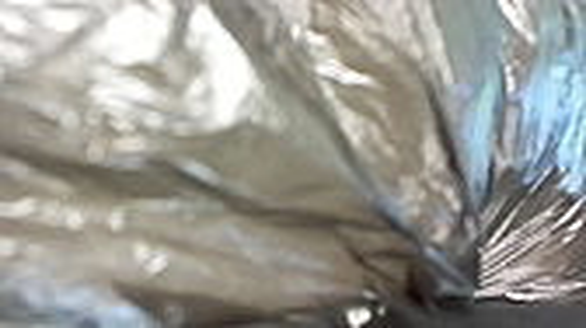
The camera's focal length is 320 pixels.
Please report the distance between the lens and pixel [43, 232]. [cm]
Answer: 11.7 centimetres
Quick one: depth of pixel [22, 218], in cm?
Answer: 11.4 centimetres
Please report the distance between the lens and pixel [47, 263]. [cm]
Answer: 11.7 centimetres
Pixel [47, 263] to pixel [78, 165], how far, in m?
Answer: 0.038 metres
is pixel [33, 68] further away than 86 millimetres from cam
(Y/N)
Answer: Y
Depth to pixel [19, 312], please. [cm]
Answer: 11.7 centimetres
